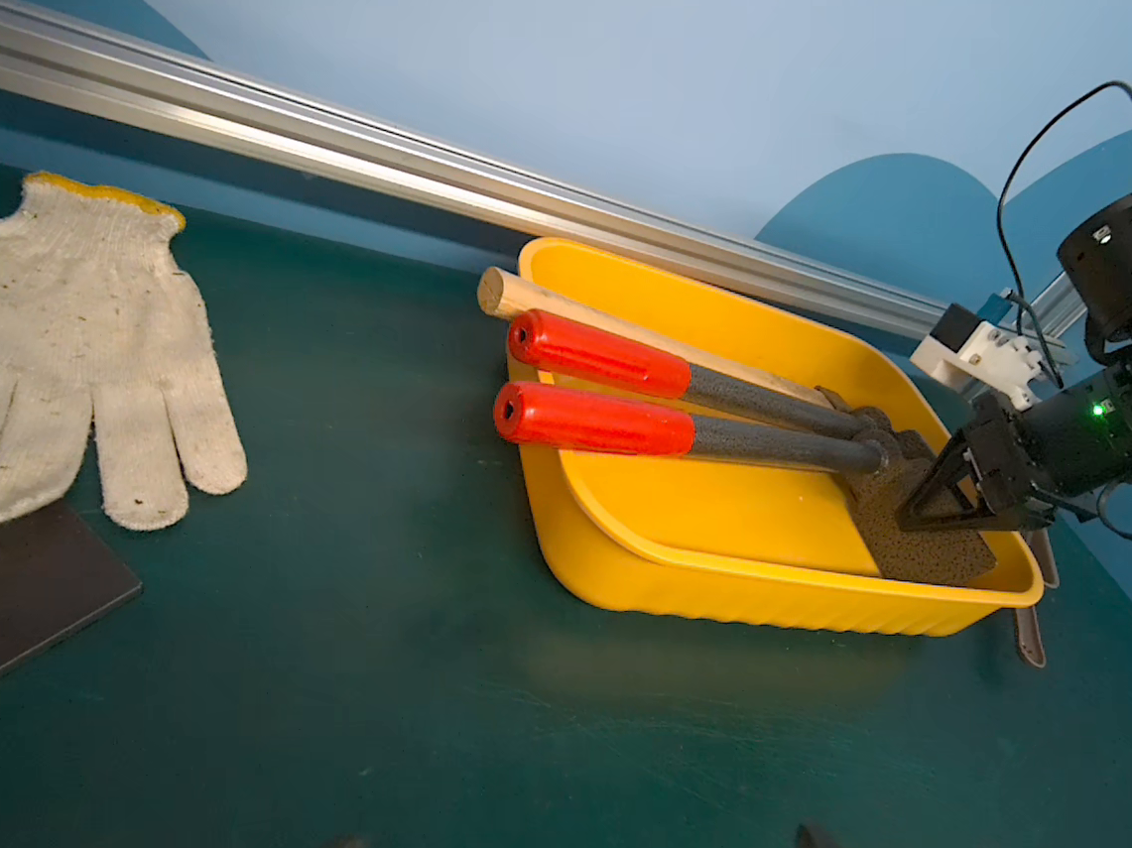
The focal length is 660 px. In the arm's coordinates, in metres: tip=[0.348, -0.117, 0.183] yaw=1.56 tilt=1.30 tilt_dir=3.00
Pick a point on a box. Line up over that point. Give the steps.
Box: pixel (718, 605)
Spot straight below the gripper: below the image
Gap right in the image ≈ 0.143 m
Gap up in the image ≈ 0.165 m
Image right, in the arm's axes = (cos(yaw), sin(yaw)) = (cos(1.56), sin(1.56)) = (0.011, 1.000)
Image up, in the arm's axes = (-sin(yaw), cos(yaw)) = (-1.000, 0.011)
Move = gap right × image right + gap up × image up = 0.143 × (0.011, 1.000) + 0.165 × (-1.000, 0.011) = (-0.163, 0.145) m
New position = tip + move = (0.348, -0.117) + (-0.163, 0.145) = (0.185, 0.028) m
Distance to move = √((-0.163)² + 0.145²) = 0.218 m
Lined up before moving (within 0.02 m)? 0.218 ≥ 0.02, so no
